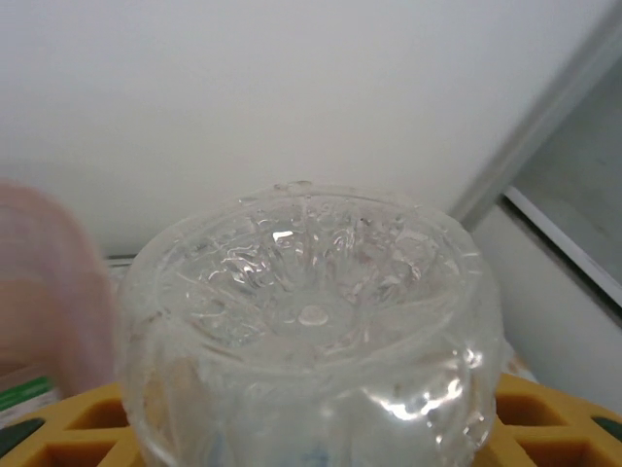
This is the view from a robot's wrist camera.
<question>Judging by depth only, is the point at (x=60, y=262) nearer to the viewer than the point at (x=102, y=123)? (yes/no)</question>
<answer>yes</answer>
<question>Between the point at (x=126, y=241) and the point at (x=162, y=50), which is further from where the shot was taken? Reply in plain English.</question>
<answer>The point at (x=126, y=241), it's more distant.</answer>
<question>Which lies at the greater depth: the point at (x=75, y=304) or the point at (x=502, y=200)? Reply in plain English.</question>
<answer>The more distant is the point at (x=502, y=200).</answer>
